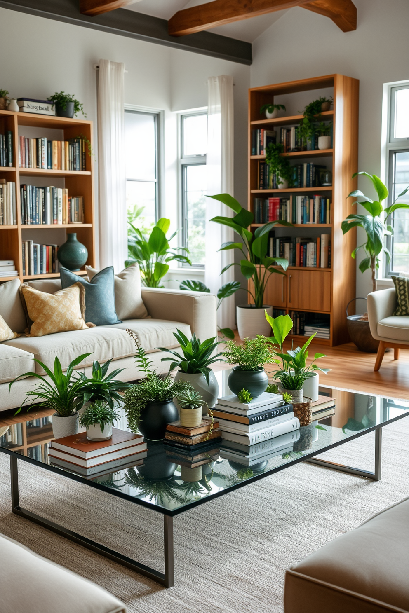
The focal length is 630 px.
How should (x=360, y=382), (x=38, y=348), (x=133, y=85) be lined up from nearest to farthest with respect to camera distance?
(x=38, y=348) < (x=360, y=382) < (x=133, y=85)

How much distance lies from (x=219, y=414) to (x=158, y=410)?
0.23m

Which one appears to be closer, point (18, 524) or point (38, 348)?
point (18, 524)

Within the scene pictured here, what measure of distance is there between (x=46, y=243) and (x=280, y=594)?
4.50 metres

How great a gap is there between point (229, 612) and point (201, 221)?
224 inches

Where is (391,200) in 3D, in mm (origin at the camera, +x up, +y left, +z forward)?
(991, -1735, 5836)

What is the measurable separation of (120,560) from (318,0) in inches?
183

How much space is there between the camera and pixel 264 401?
92.0 inches

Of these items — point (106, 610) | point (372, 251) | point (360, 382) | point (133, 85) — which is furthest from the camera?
point (133, 85)

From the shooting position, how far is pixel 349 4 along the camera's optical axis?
5.52m

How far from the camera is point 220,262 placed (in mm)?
6695

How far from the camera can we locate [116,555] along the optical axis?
212cm

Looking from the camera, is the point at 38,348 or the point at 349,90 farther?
the point at 349,90

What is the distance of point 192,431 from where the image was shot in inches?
87.0

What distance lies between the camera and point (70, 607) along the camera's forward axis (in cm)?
109

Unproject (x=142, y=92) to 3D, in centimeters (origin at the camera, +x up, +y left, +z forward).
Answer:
(226, 66, 662)

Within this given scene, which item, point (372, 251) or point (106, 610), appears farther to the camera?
point (372, 251)

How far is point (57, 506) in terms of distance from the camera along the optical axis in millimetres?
2551

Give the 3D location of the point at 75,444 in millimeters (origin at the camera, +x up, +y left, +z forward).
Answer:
(-471, 440, 2135)

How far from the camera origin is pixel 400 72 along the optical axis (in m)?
5.47

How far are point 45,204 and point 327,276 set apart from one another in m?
2.56

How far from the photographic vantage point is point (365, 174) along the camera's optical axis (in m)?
5.37

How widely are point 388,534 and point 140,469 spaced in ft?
3.01
